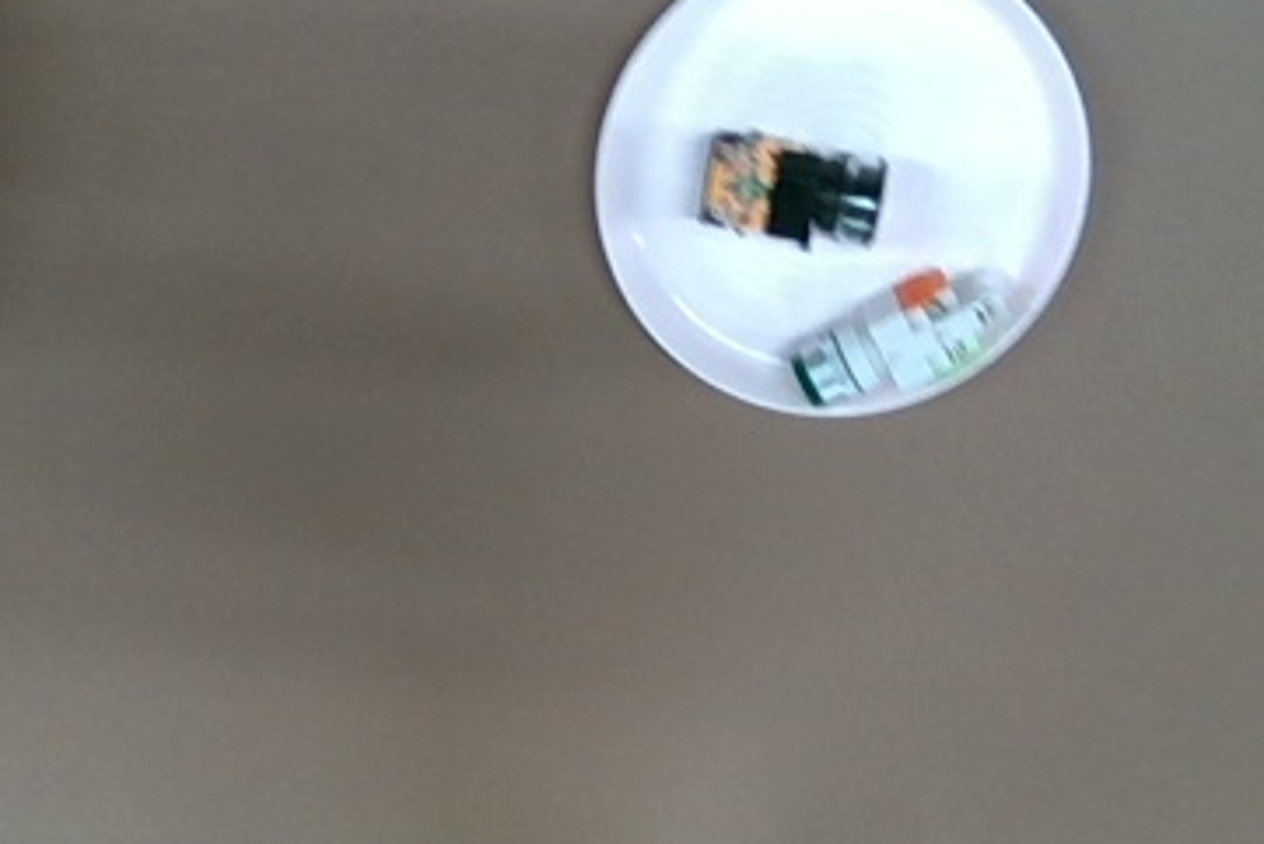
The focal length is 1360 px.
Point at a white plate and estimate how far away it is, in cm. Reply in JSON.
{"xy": [842, 40], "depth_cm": 50.7}
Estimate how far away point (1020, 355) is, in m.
0.552
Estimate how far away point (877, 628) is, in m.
0.609
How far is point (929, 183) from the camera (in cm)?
52.4
